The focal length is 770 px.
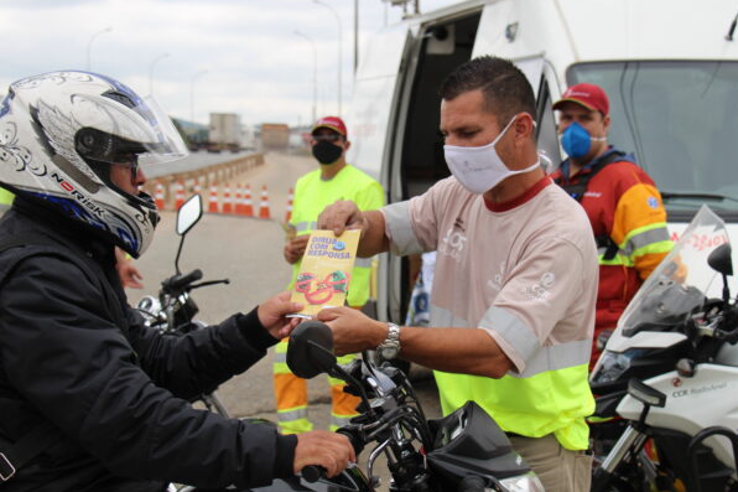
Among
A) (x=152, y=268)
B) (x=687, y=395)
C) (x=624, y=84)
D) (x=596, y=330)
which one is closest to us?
(x=687, y=395)

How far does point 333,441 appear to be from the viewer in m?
1.77

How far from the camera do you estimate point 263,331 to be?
2260 mm

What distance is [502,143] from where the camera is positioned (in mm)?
2333

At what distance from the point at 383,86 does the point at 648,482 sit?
436cm

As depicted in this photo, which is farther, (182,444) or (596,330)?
(596,330)

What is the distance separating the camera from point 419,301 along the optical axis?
5628mm

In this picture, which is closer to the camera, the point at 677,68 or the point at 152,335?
the point at 152,335

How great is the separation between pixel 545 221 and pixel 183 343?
44.4 inches

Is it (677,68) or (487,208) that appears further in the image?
(677,68)

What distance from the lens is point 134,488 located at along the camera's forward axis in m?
1.84

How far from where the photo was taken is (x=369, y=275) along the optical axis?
5895 mm

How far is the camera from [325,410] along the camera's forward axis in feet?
19.4

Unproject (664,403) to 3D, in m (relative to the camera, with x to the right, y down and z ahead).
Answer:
(1.12, 0.60, 2.89)

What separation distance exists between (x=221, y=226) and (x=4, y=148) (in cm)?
1640

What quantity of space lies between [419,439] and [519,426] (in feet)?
1.63

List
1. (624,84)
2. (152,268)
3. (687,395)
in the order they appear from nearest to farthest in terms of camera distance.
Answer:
(687,395)
(624,84)
(152,268)

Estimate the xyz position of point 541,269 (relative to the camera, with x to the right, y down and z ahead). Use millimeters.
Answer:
(481, 65, 2136)

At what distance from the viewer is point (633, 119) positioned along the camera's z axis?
446cm

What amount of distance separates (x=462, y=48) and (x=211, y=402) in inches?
191

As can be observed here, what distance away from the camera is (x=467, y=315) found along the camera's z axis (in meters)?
2.49

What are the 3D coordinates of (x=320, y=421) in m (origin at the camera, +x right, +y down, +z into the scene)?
(-0.36, 1.29, 5.68)

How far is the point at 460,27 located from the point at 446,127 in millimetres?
4832
